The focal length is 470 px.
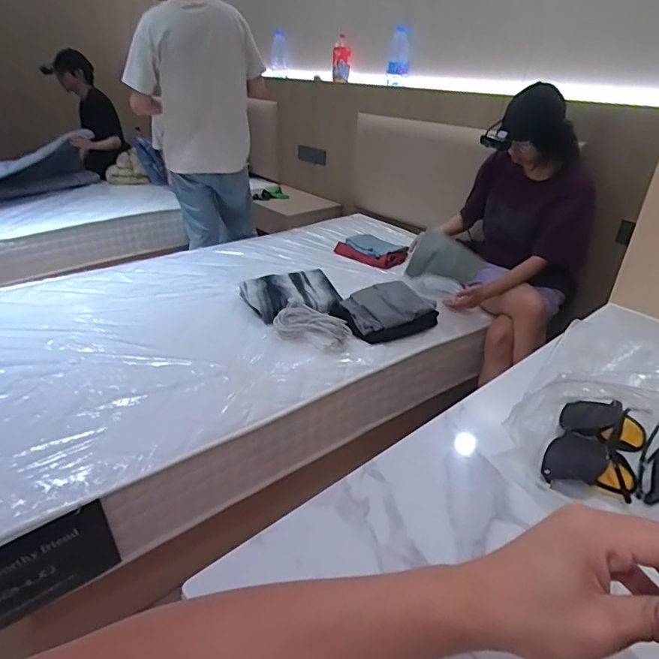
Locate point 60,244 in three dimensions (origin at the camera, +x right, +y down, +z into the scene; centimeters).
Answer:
(-143.5, -45.4, 250.6)

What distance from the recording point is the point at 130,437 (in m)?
1.081

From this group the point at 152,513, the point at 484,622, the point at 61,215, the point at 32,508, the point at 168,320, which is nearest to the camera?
the point at 484,622

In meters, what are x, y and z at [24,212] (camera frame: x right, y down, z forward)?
(-1.543, -0.594, 2.377)

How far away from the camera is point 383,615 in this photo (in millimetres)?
272

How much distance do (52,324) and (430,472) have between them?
143.6cm

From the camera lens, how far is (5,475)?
37.79 inches

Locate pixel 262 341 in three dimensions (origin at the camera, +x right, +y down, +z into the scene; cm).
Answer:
(-20.9, 3.6, 146.2)

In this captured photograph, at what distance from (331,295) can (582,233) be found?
0.961m

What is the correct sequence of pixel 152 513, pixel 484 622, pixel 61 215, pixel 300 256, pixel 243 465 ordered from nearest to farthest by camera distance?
1. pixel 484 622
2. pixel 152 513
3. pixel 243 465
4. pixel 300 256
5. pixel 61 215

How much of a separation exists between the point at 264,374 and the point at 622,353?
0.910 metres

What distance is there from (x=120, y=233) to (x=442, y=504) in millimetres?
2652

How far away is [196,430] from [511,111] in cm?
135.0

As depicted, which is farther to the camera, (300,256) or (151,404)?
(300,256)

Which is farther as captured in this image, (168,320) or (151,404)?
(168,320)

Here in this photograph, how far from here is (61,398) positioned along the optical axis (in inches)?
45.86

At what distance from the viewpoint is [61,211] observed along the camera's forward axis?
2482 millimetres

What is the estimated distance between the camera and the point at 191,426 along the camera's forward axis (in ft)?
3.649

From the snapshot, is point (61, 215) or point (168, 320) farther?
point (61, 215)

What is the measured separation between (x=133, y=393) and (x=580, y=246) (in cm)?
162.3

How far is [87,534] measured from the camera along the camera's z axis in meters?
0.962

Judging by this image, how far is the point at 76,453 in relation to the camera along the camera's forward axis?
103.9cm

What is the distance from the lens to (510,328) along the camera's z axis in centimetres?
163.9
